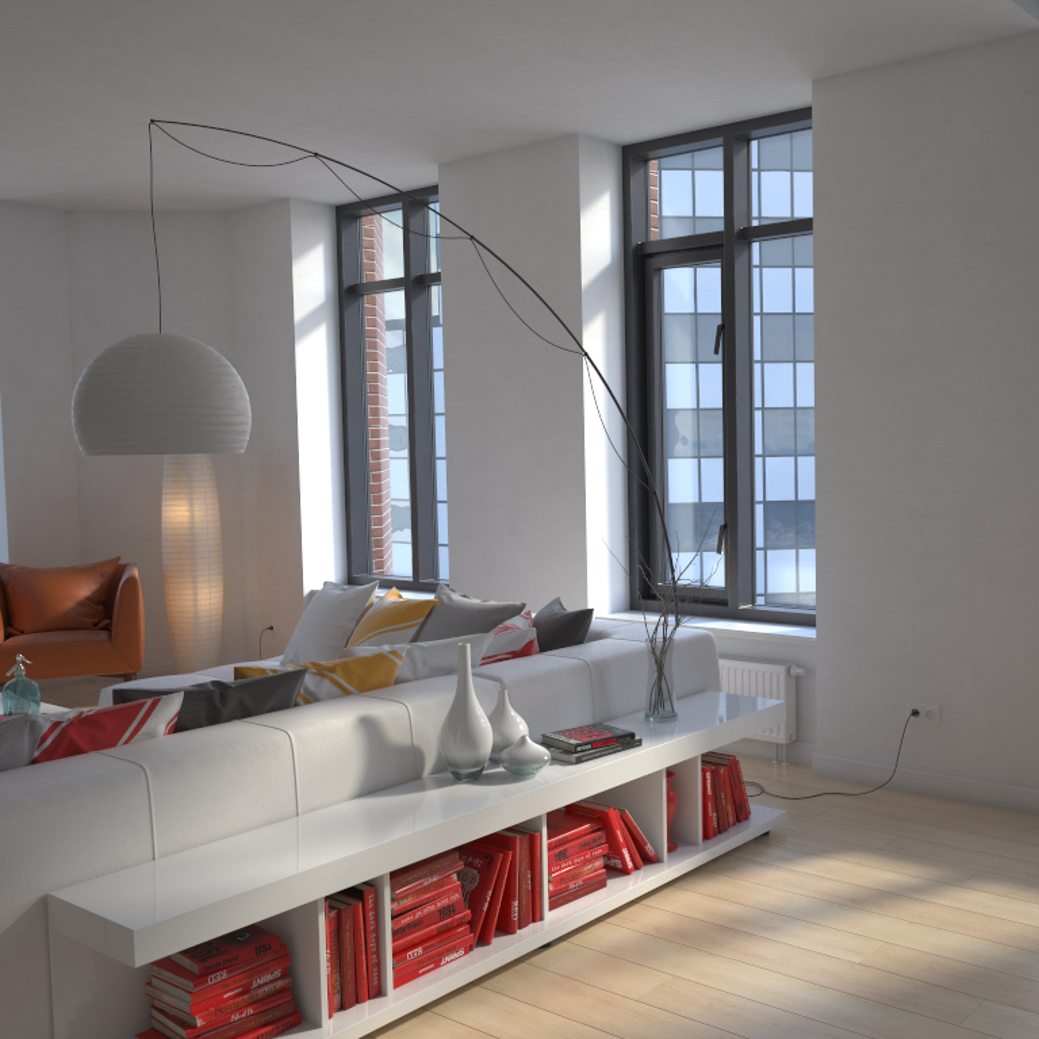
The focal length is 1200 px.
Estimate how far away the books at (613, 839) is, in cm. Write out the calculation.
Opposite edges: (581, 801), (633, 870)
True size ≈ 28.2 cm
Apparent size = √((633 − 581)² + (870 − 801)²) = 86 px
Depth = focal length × true size ÷ apparent size = 1200 × 28.2 ÷ 86 = 393.5 cm
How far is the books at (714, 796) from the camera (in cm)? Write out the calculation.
Opposite edges: (713, 765), (719, 834)
True size ≈ 25.0 cm
Apparent size = √((719 − 713)² + (834 − 765)²) = 69 px
Depth = focal length × true size ÷ apparent size = 1200 × 25.0 ÷ 69 = 434.8 cm
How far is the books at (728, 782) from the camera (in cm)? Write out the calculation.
Opposite edges: (711, 751), (749, 818)
True size ≈ 28.5 cm
Apparent size = √((749 − 711)² + (818 − 751)²) = 77 px
Depth = focal length × true size ÷ apparent size = 1200 × 28.5 ÷ 77 = 444.2 cm
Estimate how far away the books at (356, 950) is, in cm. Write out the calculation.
Opposite edges: (343, 893), (359, 1003)
True size ≈ 28.3 cm
Apparent size = √((359 − 343)² + (1003 − 893)²) = 111 px
Depth = focal length × true size ÷ apparent size = 1200 × 28.3 ÷ 111 = 305.9 cm
